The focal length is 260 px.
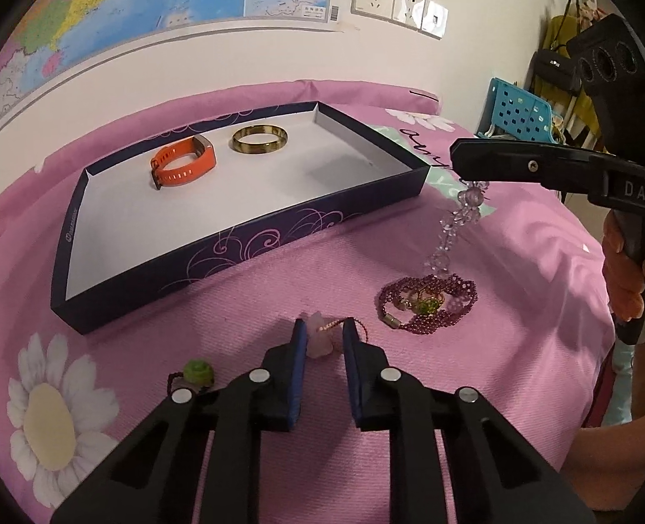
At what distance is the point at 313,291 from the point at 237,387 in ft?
0.264

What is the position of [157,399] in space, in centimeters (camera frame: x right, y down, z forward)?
(-8.1, 6.7, 9.3)

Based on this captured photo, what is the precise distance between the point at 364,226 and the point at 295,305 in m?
0.081

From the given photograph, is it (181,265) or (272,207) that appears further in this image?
(272,207)

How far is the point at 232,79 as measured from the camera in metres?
0.281

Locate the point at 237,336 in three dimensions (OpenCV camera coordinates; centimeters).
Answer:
(-4.4, 3.8, 12.2)

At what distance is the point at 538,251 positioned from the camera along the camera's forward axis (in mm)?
195

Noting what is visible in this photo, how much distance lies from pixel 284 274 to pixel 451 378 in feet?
0.374

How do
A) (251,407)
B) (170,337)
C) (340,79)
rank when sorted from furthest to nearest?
(340,79) > (170,337) > (251,407)

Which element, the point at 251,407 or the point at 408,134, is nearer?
the point at 251,407

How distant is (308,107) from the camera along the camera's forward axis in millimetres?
286

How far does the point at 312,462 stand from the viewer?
0.285ft

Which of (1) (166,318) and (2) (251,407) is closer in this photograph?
(2) (251,407)

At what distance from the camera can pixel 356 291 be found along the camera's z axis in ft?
0.487

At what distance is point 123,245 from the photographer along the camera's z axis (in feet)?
0.479

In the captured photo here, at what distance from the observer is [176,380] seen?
0.332 ft

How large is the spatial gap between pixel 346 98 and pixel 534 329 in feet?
1.389

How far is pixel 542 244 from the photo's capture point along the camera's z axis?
0.665ft

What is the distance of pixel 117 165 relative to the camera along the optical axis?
191 mm

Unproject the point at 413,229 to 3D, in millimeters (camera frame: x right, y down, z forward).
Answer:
(71, -25, 190)

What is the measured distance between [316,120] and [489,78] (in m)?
0.696

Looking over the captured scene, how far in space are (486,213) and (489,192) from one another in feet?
0.190

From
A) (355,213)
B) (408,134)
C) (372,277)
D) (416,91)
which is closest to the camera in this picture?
(372,277)
